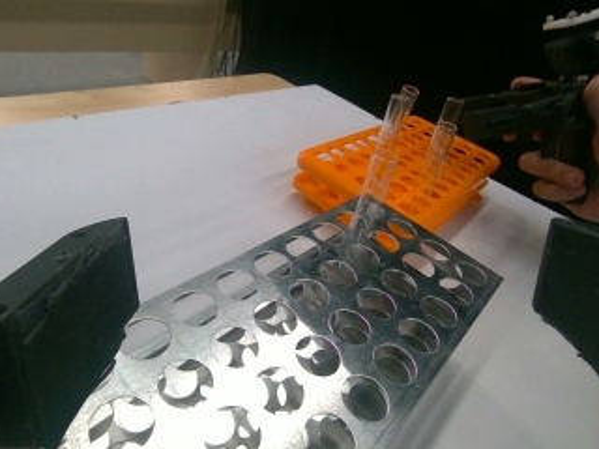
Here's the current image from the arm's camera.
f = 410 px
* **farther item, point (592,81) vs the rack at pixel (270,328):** point (592,81)
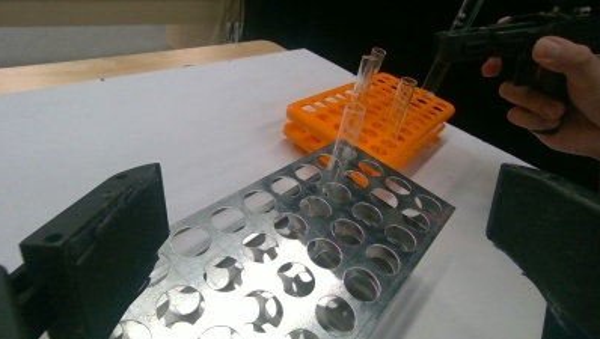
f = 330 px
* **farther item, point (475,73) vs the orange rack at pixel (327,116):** point (475,73)
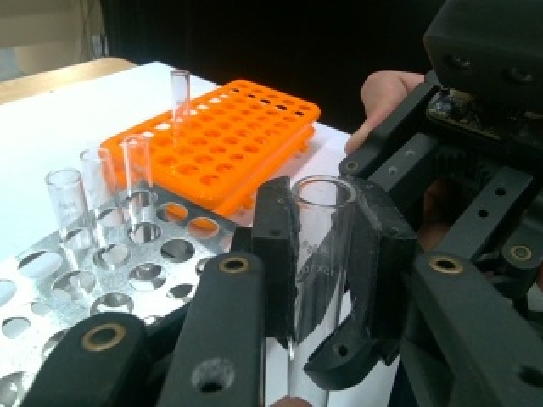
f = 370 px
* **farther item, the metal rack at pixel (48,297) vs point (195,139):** point (195,139)
